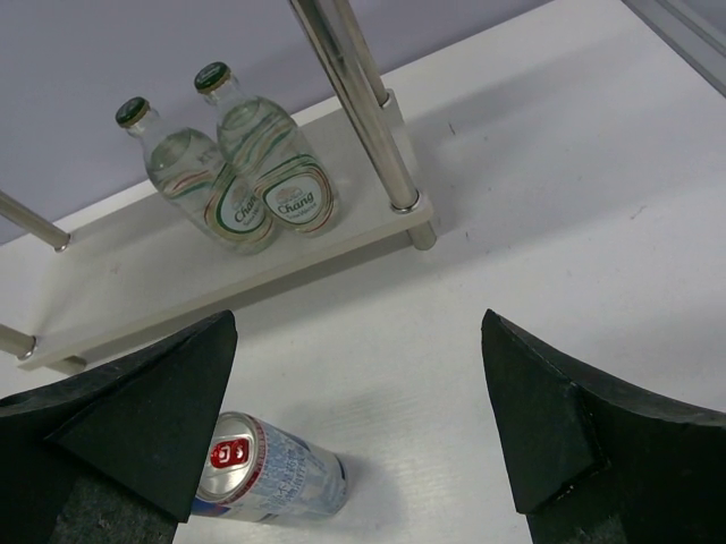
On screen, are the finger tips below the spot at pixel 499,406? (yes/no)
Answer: no
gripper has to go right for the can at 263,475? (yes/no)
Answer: no
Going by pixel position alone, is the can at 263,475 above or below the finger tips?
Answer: below
